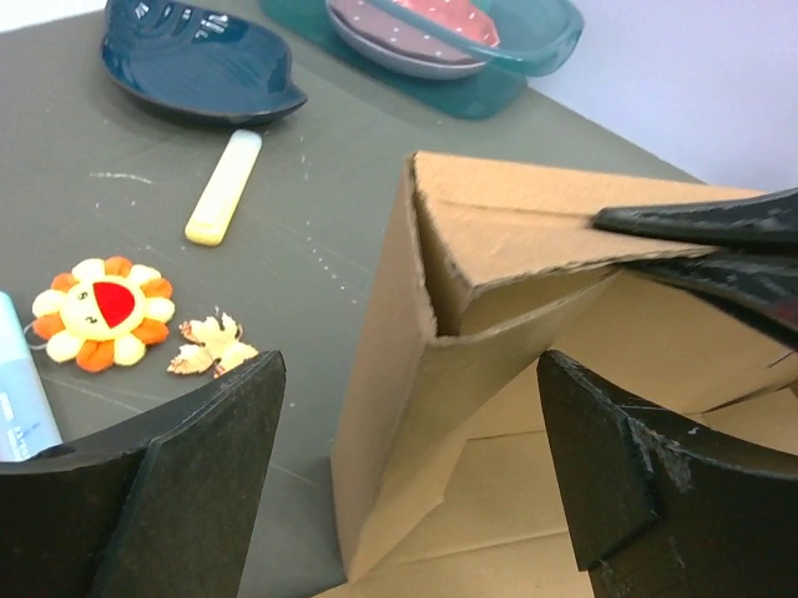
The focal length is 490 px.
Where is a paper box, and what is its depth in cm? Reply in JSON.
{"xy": [496, 274], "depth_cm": 10.1}
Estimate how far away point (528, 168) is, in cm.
14.3
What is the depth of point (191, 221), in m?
0.32
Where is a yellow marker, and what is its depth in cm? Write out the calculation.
Location: (212, 217)
Edges: (210, 180), (240, 195)
Size in pixels = sqrt((240 - 210)^2 + (195 - 180)^2) = 34 px
Physical size ≈ 2.3 cm
Depth = focal length * physical size / size in pixels = 490 * 2.3 / 34 = 33.1 cm
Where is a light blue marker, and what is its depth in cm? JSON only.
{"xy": [29, 429], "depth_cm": 21.6}
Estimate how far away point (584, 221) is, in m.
0.13
